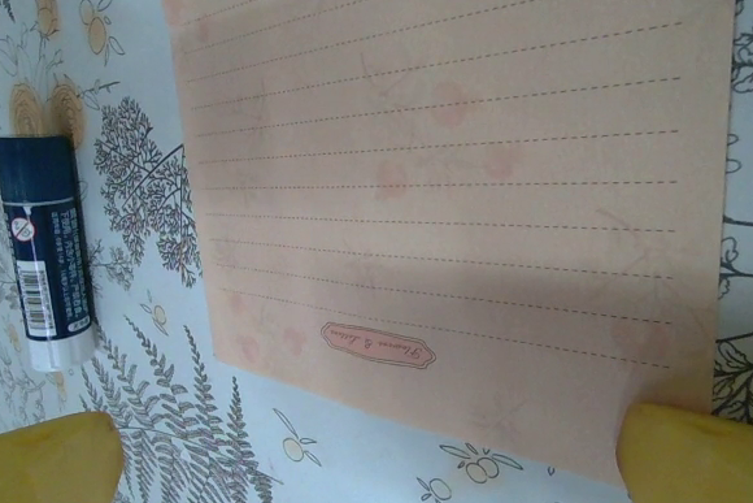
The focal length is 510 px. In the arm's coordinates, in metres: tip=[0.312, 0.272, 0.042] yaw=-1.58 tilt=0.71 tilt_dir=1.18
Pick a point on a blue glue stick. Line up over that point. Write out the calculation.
Blue glue stick: at (38, 177)
Where the gripper would land: (449, 378)
Gap right in the picture: about -0.166 m
Gap up in the picture: about 0.042 m
Picture right, in the arm's axes = (cos(yaw), sin(yaw)) = (cos(-1.58), sin(-1.58)) = (-0.009, -1.000)
Picture up, in the arm's axes = (-sin(yaw), cos(yaw)) = (1.000, -0.009)
Move = gap right * picture right + gap up * picture up = -0.166 * (-0.009, -1.000) + 0.042 * (1.000, -0.009) = (0.043, 0.166) m
New position = tip + move = (0.312, 0.272) + (0.043, 0.166) = (0.355, 0.438) m
Distance to move = sqrt(0.043^2 + 0.166^2) = 0.171 m
Lined up already (within 0.02 m)? 0.171 >= 0.02, so no
